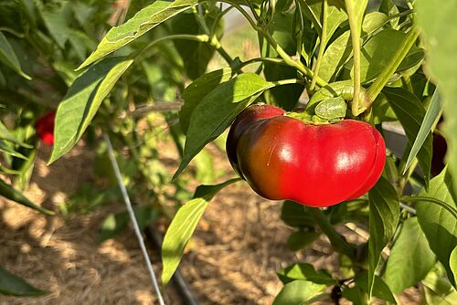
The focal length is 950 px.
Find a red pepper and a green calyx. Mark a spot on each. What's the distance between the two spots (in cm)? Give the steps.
Red pepper: at (305, 156), depth ~ 45.5 cm
Green calyx: at (323, 112), depth ~ 46.1 cm
Offset in the image plane ~ 2.3 cm
Depth offset = 46.1 - 45.5 = 0.6 cm
Distance = sqrt(offset in the image plane**2 + depth offset**2) = sqrt(2.3**2 + 0.6**2) = 2.4 cm
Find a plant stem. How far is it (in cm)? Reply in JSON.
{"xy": [390, 68], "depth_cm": 46.1}
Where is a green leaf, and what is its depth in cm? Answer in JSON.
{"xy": [380, 224], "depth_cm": 52.2}
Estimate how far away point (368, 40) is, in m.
0.500
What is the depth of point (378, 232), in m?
0.523
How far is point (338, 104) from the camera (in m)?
0.461
